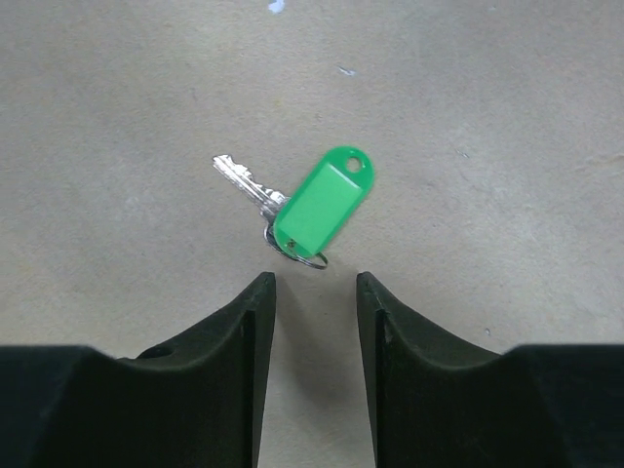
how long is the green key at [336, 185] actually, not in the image close to 49 mm
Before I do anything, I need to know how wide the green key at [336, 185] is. Close to 22 mm.
